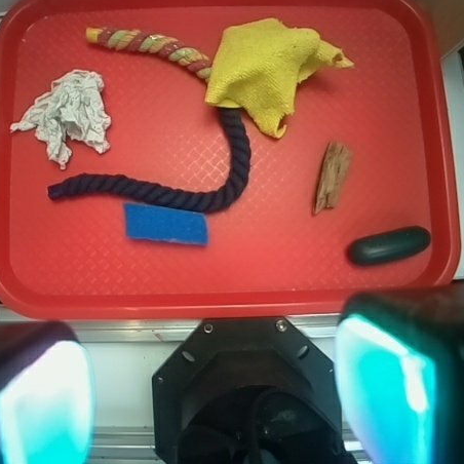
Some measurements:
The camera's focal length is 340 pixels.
- Can the hand, opened 1.7 inches, get around the sponge? True or false?
- true
- Find the depth of the white paper. Roughly is fine. Tell me briefly.
- The camera is 11 inches from the white paper.
- How far off is the yellow cloth from whoever took this picture? Roughly is fine. Tell me briefly.
- About 10 inches.
- At what distance from the camera does the tray appear? Roughly is fine. Tell me briefly.
- Roughly 12 inches from the viewpoint.
